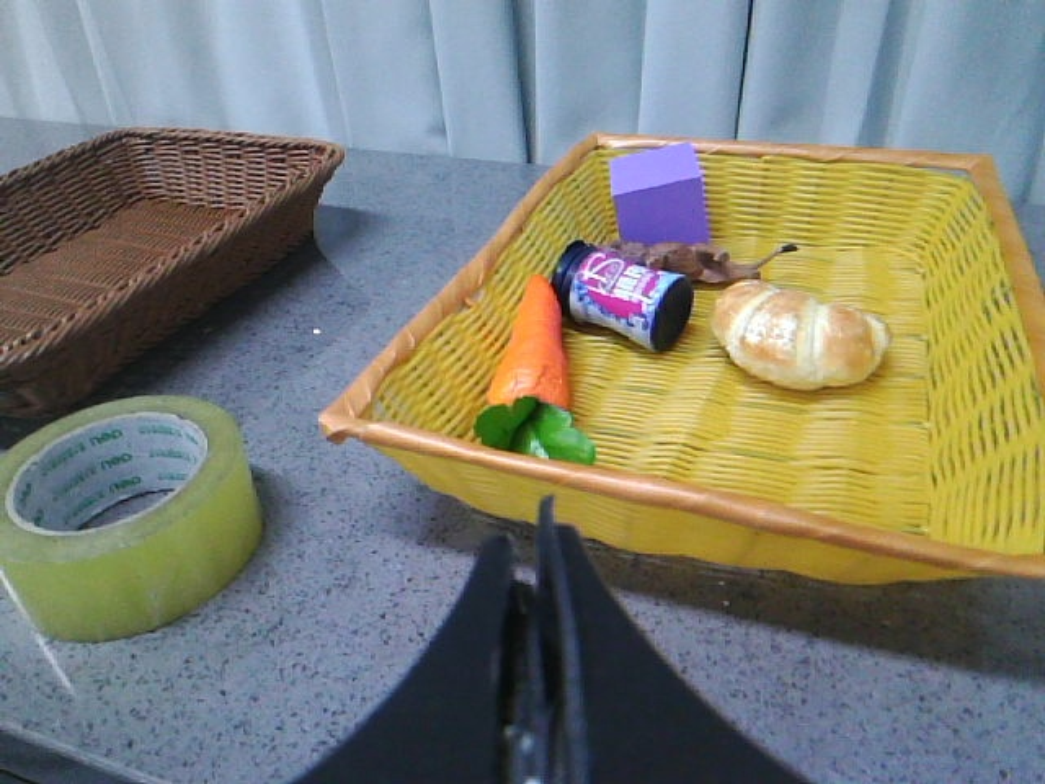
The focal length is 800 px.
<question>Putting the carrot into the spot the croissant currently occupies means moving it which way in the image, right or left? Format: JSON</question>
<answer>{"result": "right"}</answer>
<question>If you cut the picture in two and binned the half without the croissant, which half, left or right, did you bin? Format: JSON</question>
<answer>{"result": "left"}</answer>
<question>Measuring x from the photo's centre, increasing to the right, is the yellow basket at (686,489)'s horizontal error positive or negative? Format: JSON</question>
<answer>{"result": "positive"}</answer>
